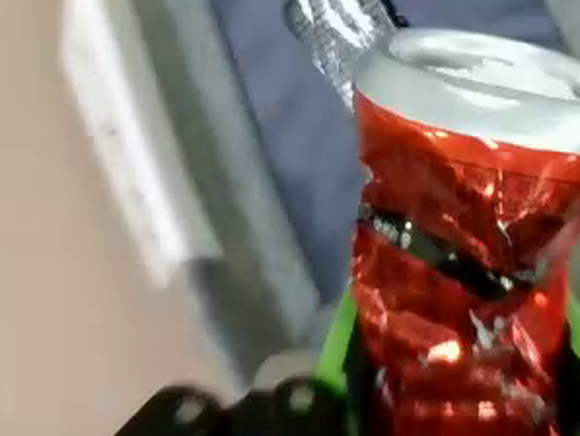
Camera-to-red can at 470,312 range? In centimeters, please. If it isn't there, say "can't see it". 11.7
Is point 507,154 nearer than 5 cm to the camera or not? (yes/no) No.
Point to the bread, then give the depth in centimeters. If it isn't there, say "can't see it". can't see it
